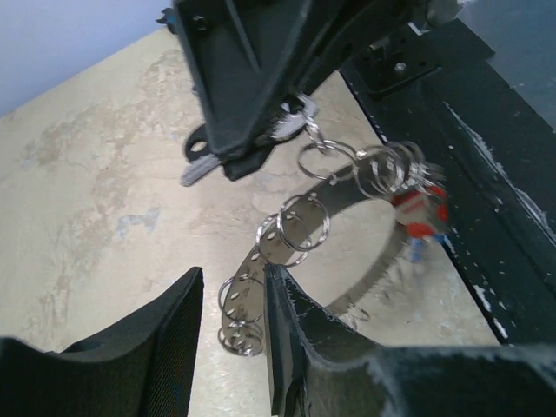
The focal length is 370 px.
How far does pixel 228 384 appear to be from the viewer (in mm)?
290

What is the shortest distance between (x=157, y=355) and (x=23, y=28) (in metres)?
0.709

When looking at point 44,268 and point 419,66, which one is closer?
point 419,66

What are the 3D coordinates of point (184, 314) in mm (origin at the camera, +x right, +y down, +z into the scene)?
(-25, 28, 98)

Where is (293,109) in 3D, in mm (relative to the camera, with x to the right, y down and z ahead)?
(5, -35, 135)

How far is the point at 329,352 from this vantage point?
72mm

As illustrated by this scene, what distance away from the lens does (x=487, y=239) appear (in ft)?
0.918

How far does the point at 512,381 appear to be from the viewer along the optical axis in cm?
3.3

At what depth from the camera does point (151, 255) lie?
1.228 ft

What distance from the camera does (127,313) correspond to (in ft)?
1.151

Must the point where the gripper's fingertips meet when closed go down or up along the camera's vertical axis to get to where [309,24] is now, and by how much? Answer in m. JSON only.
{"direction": "up", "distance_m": 0.092}

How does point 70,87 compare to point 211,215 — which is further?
point 70,87

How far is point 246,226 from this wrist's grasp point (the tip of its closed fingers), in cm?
20.9

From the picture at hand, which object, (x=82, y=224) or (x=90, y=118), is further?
(x=90, y=118)

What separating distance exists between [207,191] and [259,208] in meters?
0.067

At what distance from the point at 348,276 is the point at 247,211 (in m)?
0.118

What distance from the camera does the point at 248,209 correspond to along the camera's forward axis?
36.4 cm

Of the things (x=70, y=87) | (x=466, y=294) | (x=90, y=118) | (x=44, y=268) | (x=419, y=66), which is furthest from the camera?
(x=70, y=87)

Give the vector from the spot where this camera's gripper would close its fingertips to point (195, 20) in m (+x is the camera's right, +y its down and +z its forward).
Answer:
(-0.018, -0.103, 0.004)

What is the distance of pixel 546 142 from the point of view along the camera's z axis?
0.296m

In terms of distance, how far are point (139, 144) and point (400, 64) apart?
0.315 meters

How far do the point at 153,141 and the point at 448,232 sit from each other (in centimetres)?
34.7

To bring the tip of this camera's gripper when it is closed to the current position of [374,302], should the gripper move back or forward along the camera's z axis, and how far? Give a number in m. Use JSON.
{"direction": "forward", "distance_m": 0.139}

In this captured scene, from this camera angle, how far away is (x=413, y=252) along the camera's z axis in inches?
11.61

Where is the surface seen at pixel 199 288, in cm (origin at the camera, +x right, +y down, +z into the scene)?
(-2.6, 2.7, 12.2)

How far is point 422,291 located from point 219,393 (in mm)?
174

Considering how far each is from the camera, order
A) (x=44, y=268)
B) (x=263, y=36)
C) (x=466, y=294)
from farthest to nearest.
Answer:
1. (x=44, y=268)
2. (x=466, y=294)
3. (x=263, y=36)
